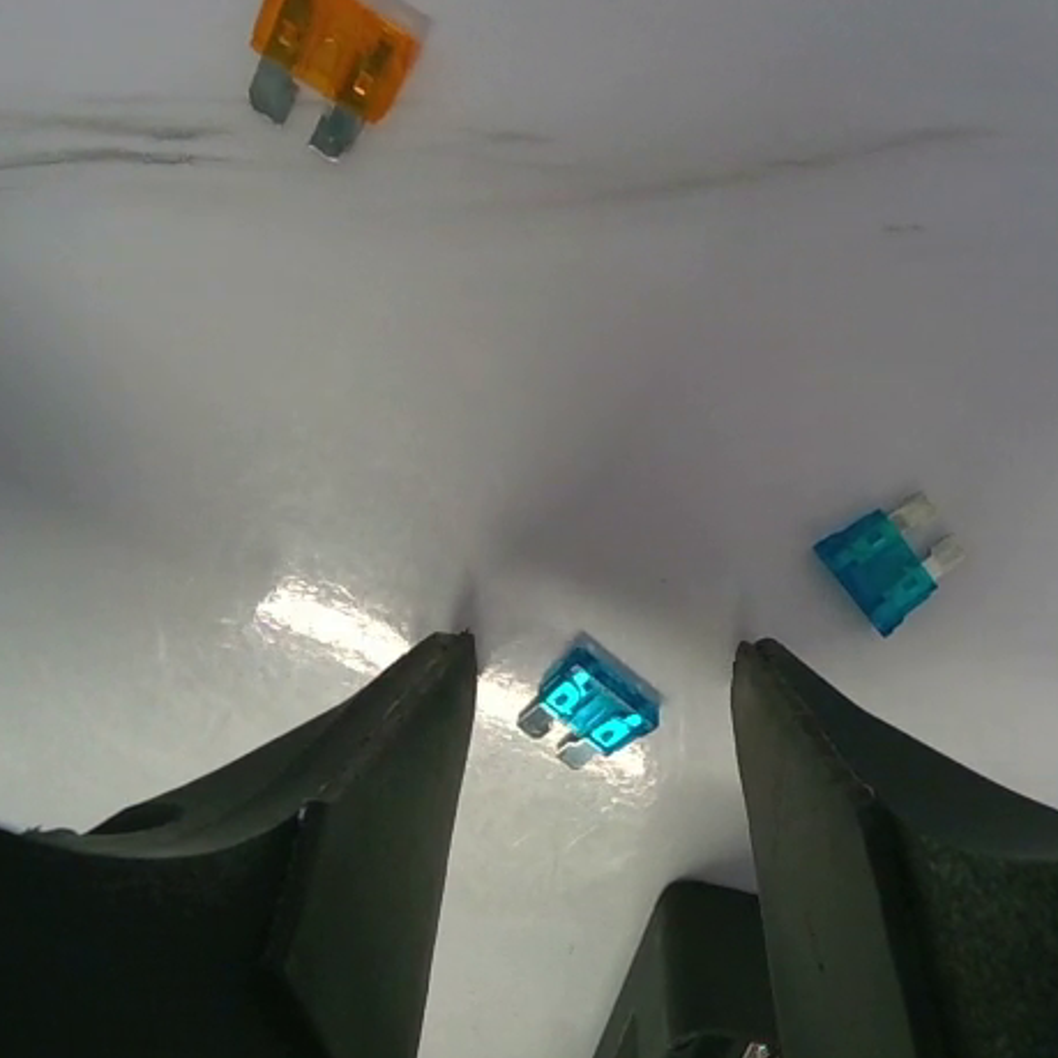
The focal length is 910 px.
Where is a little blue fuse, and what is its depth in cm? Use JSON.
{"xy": [605, 706], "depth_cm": 15.3}
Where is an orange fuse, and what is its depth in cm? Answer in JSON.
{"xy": [328, 42], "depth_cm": 11.4}
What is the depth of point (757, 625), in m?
0.150
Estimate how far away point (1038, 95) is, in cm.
11.9
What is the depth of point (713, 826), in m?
0.167
